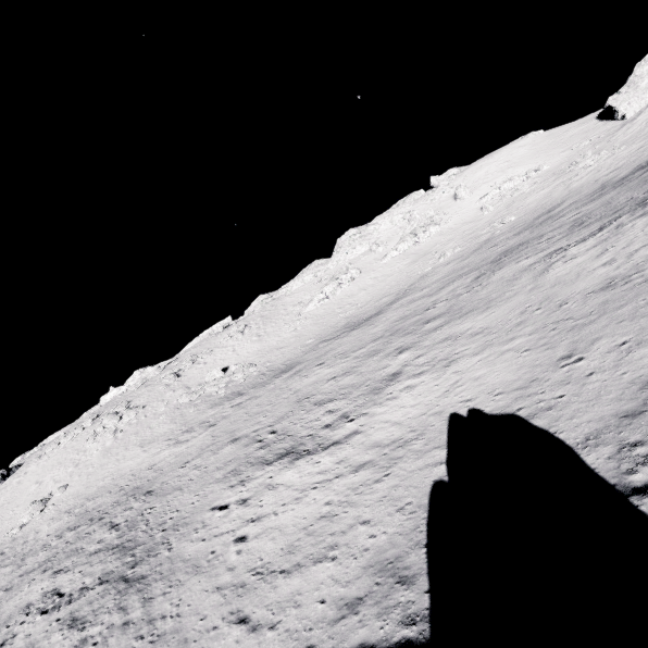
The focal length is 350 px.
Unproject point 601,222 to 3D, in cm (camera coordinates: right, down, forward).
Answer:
(1777, -650, 2173)

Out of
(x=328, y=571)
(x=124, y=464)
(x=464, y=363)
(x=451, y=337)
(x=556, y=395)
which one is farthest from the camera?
(x=124, y=464)

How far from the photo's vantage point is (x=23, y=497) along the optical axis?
39834mm

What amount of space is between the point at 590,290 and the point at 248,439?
21598mm

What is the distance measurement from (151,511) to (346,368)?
50.9ft

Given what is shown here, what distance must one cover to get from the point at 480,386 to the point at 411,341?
940cm

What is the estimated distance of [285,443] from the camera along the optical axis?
820 inches

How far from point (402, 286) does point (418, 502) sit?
37827mm

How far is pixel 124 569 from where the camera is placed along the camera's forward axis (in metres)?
16.7

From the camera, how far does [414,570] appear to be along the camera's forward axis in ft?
29.6

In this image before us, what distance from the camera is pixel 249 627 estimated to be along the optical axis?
10309mm

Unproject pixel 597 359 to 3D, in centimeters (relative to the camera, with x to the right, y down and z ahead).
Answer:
(949, 123, 1180)

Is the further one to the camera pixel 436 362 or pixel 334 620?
pixel 436 362

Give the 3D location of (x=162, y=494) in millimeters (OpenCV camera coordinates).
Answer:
(-10437, 11028, 22860)

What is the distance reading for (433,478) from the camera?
12.0 metres

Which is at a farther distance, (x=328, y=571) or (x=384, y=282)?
(x=384, y=282)

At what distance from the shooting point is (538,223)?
3549 cm

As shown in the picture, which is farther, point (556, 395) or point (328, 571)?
point (556, 395)

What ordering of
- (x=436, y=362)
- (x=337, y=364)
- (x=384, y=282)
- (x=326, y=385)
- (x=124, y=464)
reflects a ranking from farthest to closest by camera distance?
(x=384, y=282) > (x=124, y=464) > (x=337, y=364) > (x=326, y=385) > (x=436, y=362)

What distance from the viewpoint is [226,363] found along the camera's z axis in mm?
50426

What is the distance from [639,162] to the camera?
33.3m

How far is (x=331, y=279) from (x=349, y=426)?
4714 centimetres

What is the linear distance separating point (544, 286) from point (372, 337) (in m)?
14.4
